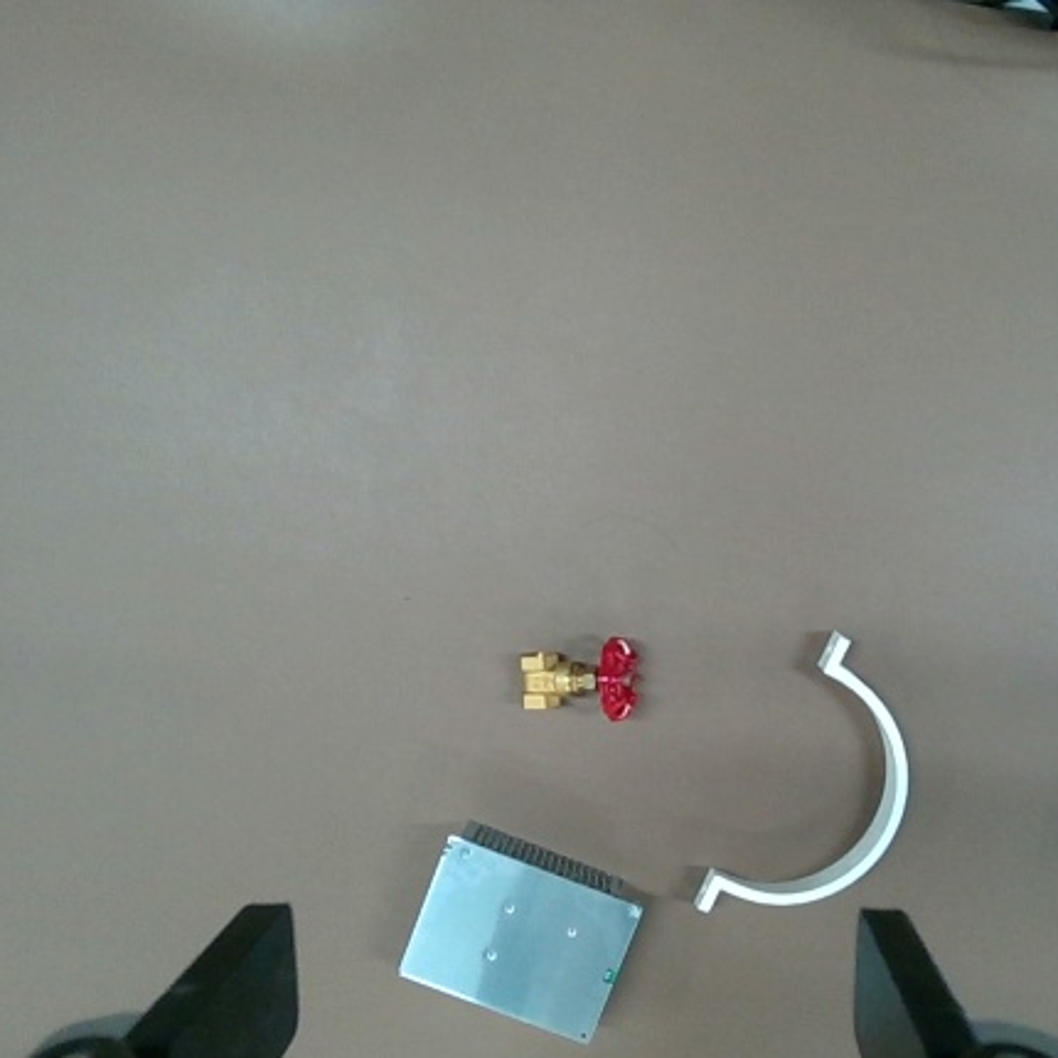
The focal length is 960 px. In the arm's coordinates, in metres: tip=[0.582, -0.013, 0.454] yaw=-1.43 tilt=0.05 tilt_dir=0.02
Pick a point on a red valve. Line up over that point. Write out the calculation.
Red valve: pixel (618, 663)
Going straight down, the gripper lands at: (615, 677)
Gap right in the picture ≈ 0.002 m
Gap up in the picture ≈ 0.009 m
Picture right, in the arm's axes = (cos(yaw), sin(yaw)) = (cos(-1.43), sin(-1.43)) = (0.140, -0.990)
Picture up, in the arm's axes = (-sin(yaw), cos(yaw)) = (0.990, 0.140)
Move = gap right · picture right + gap up · picture up = 0.002 · (0.140, -0.990) + 0.009 · (0.990, 0.140) = (0.009, -0.001) m
New position = tip + move = (0.582, -0.013) + (0.009, -0.001) = (0.591, -0.014) m
Distance to move = √(0.009² + (-0.001)²) = 0.009 m
Lined up before the move (within 0.02 m)? 0.009 < 0.02, so yes
